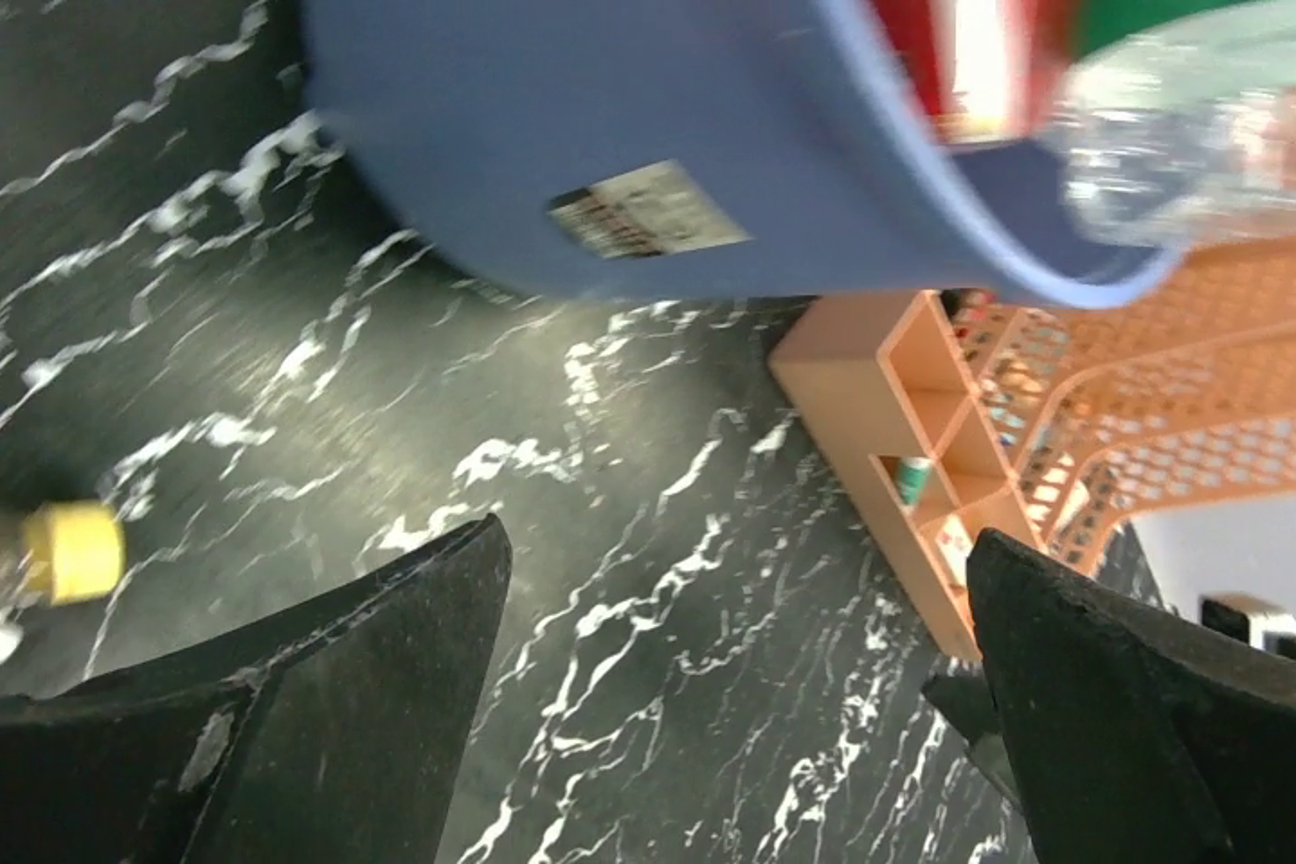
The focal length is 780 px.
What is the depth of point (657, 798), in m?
0.45
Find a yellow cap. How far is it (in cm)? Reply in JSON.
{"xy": [71, 530], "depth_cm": 24.3}
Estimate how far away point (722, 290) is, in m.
0.24
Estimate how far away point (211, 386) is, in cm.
29.5
